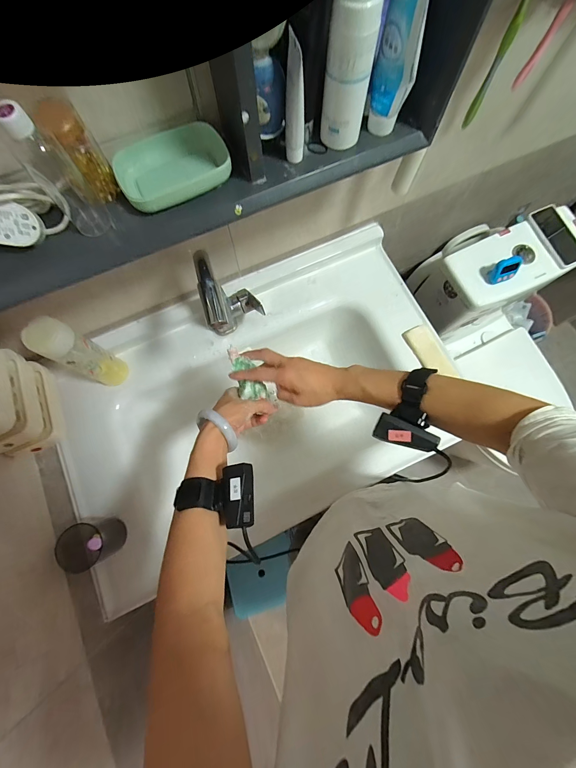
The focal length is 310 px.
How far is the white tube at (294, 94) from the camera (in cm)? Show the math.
Edge pixels: (291, 27), (290, 163)
Real size ~ 14.3 cm
Size in the image = sqrt((291 - 290)**2 + (163 - 27)**2) = 136 px
Distance from the camera = focal length * real size / size in the image = 310 * 14.3 / 136 = 32.6 cm
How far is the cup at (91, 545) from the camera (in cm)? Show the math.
Edge pixels: (57, 564), (123, 521)
Real size ~ 13.2 cm
Size in the image = sqrt((123 - 57)**2 + (564 - 521)**2) = 79 px
Distance from the camera = focal length * real size / size in the image = 310 * 13.2 / 79 = 51.8 cm
